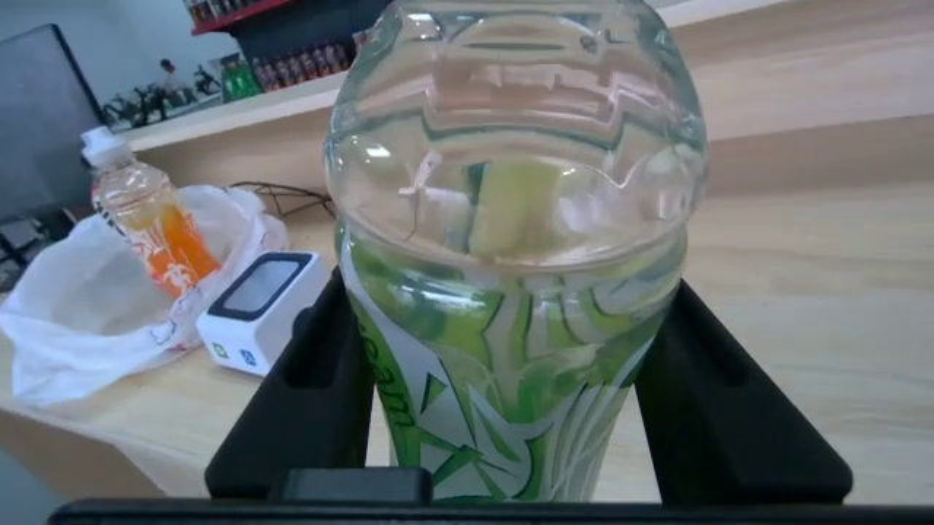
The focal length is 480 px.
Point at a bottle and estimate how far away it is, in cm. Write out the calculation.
Pixel: (137, 196)
Endpoints: (117, 226), (171, 187)
Size in the image = √((171 - 117)² + (226 - 187)²) = 67 px
Physical size ≈ 6.8 cm
Distance = focal length × physical size / size in the image = 480 × 6.8 / 67 = 48.7 cm
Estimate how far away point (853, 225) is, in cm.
37.6
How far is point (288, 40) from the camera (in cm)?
223.8
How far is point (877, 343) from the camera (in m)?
0.294
